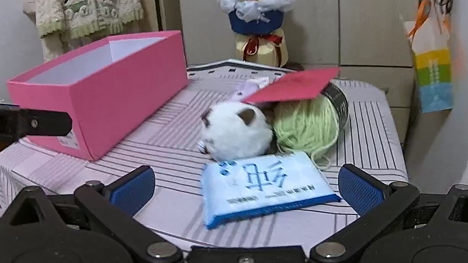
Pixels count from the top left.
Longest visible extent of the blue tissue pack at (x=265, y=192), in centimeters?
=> 12.1 cm end to end.
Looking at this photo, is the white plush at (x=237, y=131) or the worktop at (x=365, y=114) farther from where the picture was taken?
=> Probably the worktop.
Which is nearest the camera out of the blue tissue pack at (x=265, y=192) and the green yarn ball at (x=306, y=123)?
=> Going with the blue tissue pack.
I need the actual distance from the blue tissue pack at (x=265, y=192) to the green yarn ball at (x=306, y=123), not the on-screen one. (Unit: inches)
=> Looks like 3.6 in.
